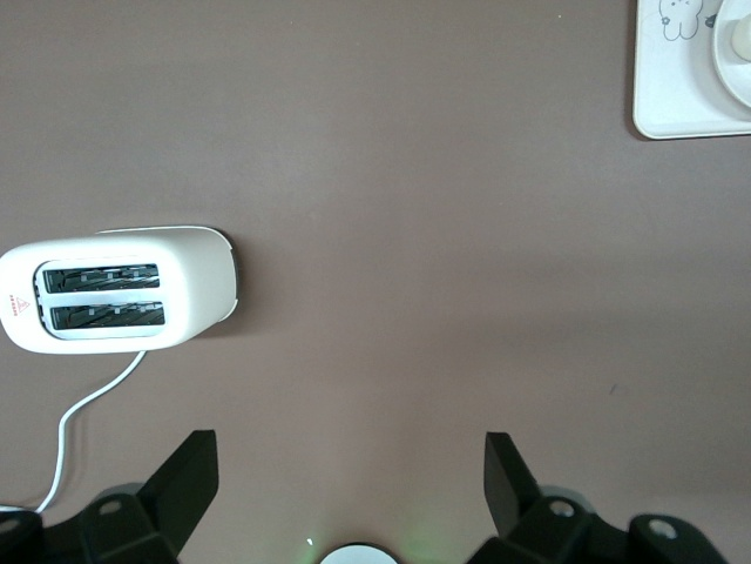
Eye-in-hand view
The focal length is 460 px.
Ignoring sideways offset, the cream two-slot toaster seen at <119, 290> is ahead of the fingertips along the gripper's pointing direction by 34.8 centimeters.
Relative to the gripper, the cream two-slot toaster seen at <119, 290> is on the left.
